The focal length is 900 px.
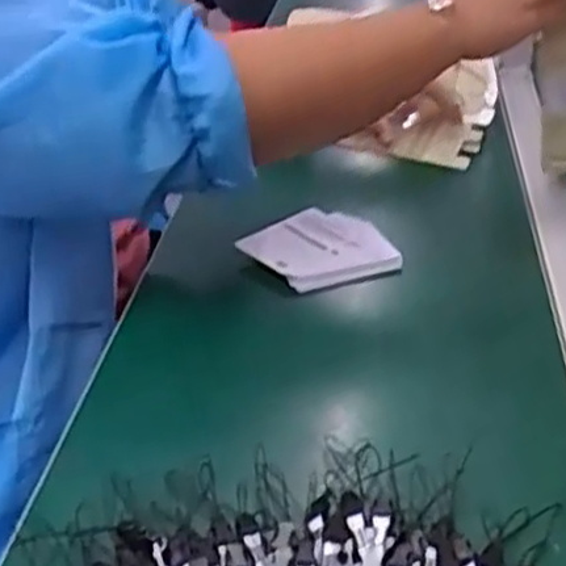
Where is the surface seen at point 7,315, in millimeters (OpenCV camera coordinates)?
(-220, 26, 739)

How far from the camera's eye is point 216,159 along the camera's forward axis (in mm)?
618

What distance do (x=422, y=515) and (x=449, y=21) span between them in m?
0.43

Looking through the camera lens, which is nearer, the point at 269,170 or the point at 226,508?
the point at 226,508

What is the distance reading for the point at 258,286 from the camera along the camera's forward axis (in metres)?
0.69

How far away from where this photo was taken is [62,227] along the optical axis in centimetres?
67.7

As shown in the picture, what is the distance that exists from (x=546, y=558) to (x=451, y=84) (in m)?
0.61

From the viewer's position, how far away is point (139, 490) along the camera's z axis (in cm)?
48.1

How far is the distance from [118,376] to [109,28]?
242mm

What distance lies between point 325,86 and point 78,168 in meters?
0.19

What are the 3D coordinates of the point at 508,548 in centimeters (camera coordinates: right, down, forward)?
(11.3, 13.2, 44.5)

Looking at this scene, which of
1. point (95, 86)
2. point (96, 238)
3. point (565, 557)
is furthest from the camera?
point (96, 238)

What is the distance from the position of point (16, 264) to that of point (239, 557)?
14.49 inches

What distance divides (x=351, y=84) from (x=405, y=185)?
266 mm

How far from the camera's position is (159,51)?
2.013 ft

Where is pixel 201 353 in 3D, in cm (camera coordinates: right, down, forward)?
(-6.0, 5.2, 67.3)

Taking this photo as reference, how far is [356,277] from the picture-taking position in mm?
683

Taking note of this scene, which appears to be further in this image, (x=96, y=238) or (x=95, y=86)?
(x=96, y=238)

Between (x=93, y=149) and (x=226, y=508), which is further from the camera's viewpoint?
(x=93, y=149)

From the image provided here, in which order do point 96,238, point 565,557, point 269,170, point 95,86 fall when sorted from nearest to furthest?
point 565,557 → point 95,86 → point 96,238 → point 269,170

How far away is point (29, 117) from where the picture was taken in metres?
0.60

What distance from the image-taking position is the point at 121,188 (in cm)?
62.9

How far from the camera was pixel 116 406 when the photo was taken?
0.67 metres
